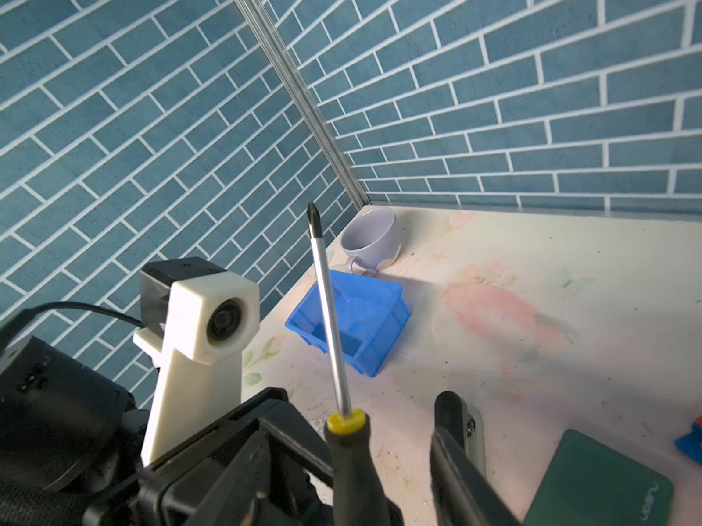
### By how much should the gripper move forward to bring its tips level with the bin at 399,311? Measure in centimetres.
approx. 32.8 centimetres

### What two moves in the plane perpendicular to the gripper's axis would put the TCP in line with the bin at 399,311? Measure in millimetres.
right by 88 millimetres, down by 175 millimetres

